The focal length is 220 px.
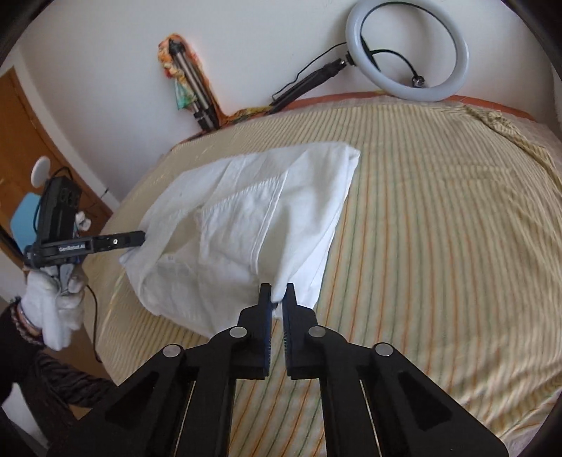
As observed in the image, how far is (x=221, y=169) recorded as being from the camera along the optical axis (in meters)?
0.252

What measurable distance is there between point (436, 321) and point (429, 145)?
207 mm

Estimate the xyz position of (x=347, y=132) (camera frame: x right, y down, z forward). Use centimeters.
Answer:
(10.1, -14.4, 27.3)

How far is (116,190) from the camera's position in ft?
4.189

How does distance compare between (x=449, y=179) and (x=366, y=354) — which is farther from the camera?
(x=449, y=179)

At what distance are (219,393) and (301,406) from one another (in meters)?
0.087

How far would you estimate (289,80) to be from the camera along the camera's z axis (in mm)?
426

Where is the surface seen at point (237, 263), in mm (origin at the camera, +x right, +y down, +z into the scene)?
(-24, 19, 134)

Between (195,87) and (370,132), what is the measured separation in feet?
1.544

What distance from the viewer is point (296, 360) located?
0.067 meters

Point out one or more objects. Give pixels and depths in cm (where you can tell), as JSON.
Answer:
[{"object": "folded tripod", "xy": [196, 91], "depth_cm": 46.1}, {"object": "wooden door", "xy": [21, 141]}, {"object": "ring light", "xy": [407, 49]}, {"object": "white garment", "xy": [263, 210], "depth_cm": 14.0}]

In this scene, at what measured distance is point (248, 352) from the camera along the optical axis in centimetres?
7.0

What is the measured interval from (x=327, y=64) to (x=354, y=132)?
0.219 m

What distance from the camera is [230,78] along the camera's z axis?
18.00 inches

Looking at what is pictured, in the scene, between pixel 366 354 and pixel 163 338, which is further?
pixel 163 338

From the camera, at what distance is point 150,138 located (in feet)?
2.402

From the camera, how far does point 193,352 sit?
0.066 m

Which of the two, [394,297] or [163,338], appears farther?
[163,338]
